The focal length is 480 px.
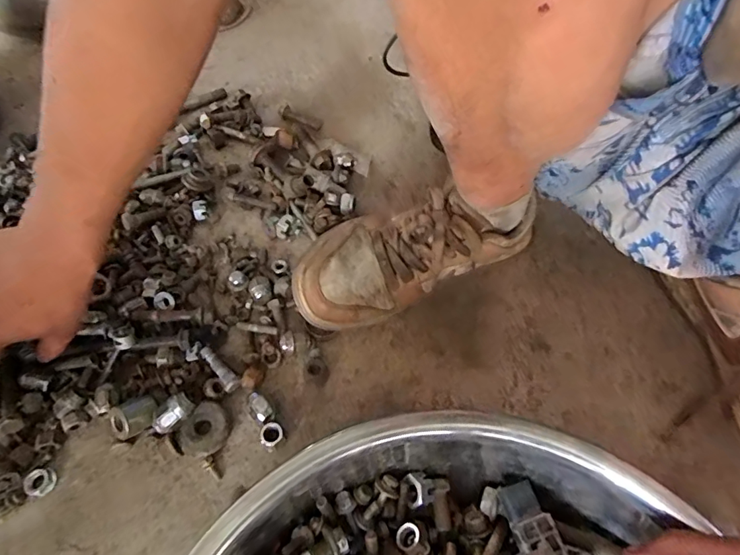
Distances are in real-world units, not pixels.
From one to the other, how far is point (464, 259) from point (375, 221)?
0.312ft

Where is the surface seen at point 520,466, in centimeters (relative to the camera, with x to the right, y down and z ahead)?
(9.9, 12.5, 32.2)

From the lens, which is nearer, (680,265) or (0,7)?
(680,265)

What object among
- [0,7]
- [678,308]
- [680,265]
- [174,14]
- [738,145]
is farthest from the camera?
[0,7]

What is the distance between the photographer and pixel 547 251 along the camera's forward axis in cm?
52.6

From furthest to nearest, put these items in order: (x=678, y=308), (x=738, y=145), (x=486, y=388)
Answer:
(x=678, y=308)
(x=486, y=388)
(x=738, y=145)

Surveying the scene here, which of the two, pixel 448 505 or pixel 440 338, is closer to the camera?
pixel 448 505

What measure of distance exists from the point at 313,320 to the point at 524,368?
0.205 meters

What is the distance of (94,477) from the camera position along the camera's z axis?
38.3 cm

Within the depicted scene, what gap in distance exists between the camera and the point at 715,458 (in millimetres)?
402

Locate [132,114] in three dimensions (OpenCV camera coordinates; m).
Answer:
(-0.136, -0.094, 0.265)

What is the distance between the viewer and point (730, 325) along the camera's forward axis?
419mm

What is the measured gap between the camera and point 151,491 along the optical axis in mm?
382

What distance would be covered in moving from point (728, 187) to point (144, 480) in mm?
483

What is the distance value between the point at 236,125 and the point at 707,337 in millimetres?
569

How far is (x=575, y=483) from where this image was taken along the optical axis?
0.307 metres

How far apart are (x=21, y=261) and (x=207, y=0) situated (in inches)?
8.68

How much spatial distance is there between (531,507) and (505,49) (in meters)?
0.274

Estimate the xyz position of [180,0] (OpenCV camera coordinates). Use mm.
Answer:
(-94, -138, 230)

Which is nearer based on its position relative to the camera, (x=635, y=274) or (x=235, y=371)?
(x=235, y=371)

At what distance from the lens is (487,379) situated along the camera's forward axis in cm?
44.9

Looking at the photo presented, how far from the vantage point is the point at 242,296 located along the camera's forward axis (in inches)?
18.72

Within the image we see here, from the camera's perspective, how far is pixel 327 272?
1.387 feet
